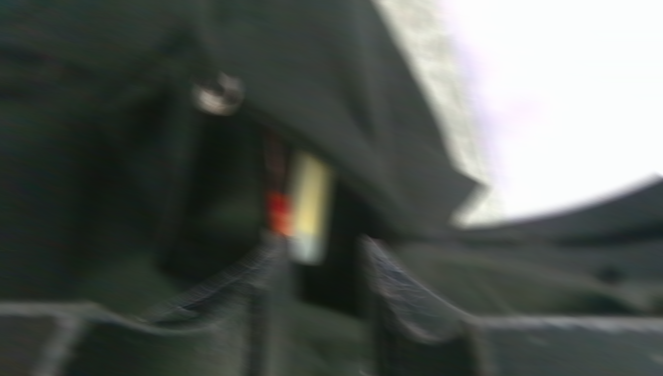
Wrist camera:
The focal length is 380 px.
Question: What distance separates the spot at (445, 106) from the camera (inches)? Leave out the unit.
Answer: 20

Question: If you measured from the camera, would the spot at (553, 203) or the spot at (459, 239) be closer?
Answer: spot at (459, 239)

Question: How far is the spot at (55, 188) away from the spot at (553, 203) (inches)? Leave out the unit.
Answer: 25

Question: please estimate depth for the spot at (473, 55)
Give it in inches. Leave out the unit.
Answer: 23

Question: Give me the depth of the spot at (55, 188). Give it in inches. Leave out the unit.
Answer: 6

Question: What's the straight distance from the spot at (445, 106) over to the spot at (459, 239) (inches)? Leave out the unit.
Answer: 16

